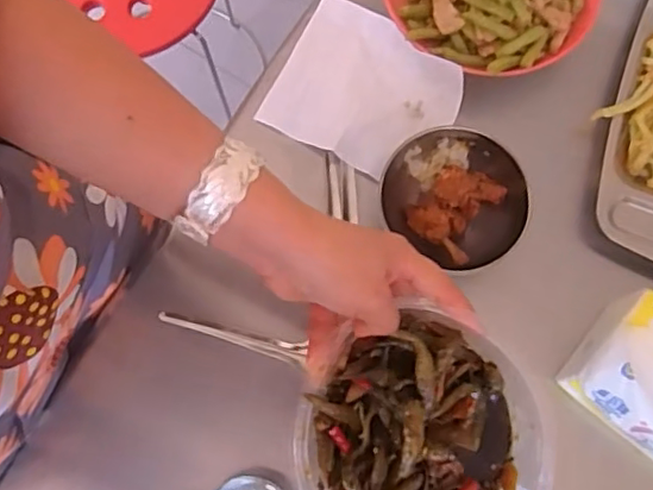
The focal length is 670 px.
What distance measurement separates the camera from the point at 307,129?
0.609 m

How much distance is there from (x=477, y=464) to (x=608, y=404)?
0.130 meters

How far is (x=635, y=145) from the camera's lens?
1.920ft

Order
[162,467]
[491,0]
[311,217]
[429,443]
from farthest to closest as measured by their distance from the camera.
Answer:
1. [162,467]
2. [491,0]
3. [429,443]
4. [311,217]

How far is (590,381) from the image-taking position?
1.659 ft

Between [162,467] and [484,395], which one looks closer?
[484,395]

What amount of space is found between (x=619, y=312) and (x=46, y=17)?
0.447 m

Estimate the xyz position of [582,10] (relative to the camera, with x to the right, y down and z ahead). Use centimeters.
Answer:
(23.3, -21.4, 59.9)

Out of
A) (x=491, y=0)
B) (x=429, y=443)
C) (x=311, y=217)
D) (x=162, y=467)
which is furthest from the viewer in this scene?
(x=162, y=467)

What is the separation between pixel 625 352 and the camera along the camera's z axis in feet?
1.629

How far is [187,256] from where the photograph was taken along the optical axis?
75.5 centimetres

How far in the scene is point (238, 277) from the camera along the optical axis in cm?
75.5

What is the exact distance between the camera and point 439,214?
0.554m

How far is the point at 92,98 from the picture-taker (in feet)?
1.092

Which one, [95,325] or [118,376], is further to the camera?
[118,376]

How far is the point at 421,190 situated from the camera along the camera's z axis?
22.99 inches

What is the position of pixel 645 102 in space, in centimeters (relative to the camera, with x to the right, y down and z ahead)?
(28.5, -12.8, 59.1)

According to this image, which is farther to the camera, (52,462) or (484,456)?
(52,462)

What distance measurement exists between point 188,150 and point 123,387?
388 millimetres

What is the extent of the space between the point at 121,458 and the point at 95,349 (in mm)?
110

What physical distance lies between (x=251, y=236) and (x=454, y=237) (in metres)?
0.235

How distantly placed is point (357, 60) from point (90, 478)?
46.2 centimetres

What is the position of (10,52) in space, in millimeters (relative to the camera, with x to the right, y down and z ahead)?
(-151, -92, 316)
